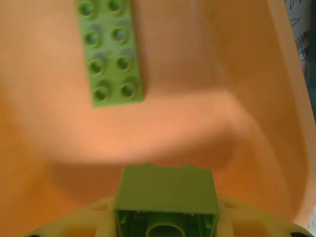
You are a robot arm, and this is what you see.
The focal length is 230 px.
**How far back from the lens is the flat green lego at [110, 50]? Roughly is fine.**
approximately 0.14 m

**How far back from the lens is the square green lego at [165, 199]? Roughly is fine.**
approximately 0.07 m

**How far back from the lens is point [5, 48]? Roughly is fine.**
approximately 0.15 m

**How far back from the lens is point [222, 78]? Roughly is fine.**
approximately 0.14 m

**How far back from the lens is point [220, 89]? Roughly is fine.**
approximately 0.15 m

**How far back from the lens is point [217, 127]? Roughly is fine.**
approximately 0.15 m

